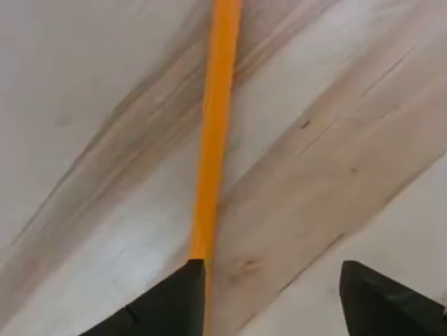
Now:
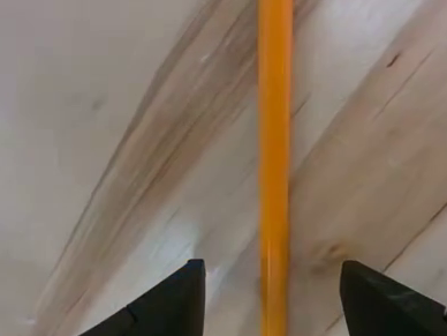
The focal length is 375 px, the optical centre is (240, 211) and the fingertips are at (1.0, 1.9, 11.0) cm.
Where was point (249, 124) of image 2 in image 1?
[190, 156]
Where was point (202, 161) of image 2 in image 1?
[148, 180]
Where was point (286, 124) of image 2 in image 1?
[220, 159]
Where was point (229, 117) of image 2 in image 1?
[174, 149]
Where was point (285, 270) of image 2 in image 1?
[210, 276]
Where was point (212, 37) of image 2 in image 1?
[169, 83]
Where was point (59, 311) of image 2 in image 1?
[5, 290]
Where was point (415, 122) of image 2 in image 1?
[319, 172]
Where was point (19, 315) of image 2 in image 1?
out of view
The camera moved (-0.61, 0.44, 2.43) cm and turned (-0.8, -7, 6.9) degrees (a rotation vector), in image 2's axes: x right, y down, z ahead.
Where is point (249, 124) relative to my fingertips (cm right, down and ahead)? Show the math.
Match in image 1: (190, 156)
Lens distortion: small
Without the rotation = (190, 156) rotated by (0.8, 7, -6.9) degrees = (229, 155)
Disparity in y = 155 - 124 = 31 px
Pixels from centre = 155 - 211 = -56 px
Depth = (focal length * move down - pixels from centre * move ahead) / disparity = (375 * 0.44 - (-56) * 2.43) / 31 = (165 - (-136.08)) / 31 = 301.08 / 31 = 9.7 cm
Right of the camera = (x - centre x) * depth / focal length = (249 - 240) * 9.7 / 375 = 0.2 cm
Down from the camera = (y - centre y) * depth / focal length = (124 - 211) * 9.7 / 375 = -2.3 cm
From the fingertips = (right, down, depth) - fingertips = (0.2, -2.3, 9.7) - (1.0, 1.9, 11.0) = (-0.8, -4.2, -1.3) cm
If I closed now, would that point be between the fingertips? no
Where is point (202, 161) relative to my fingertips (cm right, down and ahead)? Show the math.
Match in image 1: (148, 180)
Lens distortion: small
Without the rotation = (148, 180) rotated by (0.8, 7, -6.9) degrees = (192, 184)
Disparity in y = 184 - 161 = 23 px
Pixels from centre = 184 - 211 = -27 px
Depth = (focal length * move down - pixels from centre * move ahead) / disparity = (375 * 0.44 - (-27) * 2.43) / 23 = (165 - (-65.61)) / 23 = 230.61 / 23 = 10.0 cm
Right of the camera = (x - centre x) * depth / focal length = (202 - 240) * 10.0 / 375 = -1.0 cm
Down from the camera = (y - centre y) * depth / focal length = (161 - 211) * 10.0 / 375 = -1.3 cm
From the fingertips = (right, down, depth) - fingertips = (-1.0, -1.3, 10.0) - (1.0, 1.9, 11.0) = (-2.0, -3.2, -1.0) cm
If I closed now, would that point be between the fingertips? no
